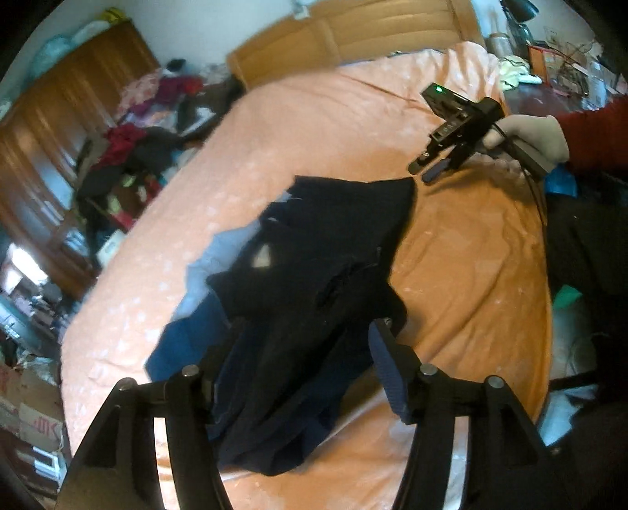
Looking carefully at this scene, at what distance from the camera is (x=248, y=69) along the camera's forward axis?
3.926 ft

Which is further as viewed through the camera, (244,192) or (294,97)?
(294,97)

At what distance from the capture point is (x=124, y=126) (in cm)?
101.5

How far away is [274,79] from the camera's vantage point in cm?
90.1

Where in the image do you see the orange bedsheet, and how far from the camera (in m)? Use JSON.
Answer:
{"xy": [314, 117], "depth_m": 0.570}

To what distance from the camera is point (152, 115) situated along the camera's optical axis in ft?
3.79

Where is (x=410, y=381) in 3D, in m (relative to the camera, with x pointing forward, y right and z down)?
(0.069, 0.033, 0.041)

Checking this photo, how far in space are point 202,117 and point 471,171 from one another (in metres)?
1.50

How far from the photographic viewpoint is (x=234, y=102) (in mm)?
1027

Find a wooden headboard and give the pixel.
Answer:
[353,35]

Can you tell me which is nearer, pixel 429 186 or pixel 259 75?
pixel 429 186

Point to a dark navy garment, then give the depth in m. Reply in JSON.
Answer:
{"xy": [314, 251], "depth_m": 0.305}

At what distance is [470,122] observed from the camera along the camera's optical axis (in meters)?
0.24

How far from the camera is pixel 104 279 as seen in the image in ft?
2.18

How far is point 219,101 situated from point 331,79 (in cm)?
92.5

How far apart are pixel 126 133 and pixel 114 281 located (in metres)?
1.11

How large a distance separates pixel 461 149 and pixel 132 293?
0.73m

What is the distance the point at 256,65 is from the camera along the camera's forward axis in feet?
3.76

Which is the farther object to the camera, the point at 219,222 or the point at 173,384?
the point at 219,222

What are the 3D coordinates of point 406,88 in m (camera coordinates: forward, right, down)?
(0.487, 0.248, -0.449)
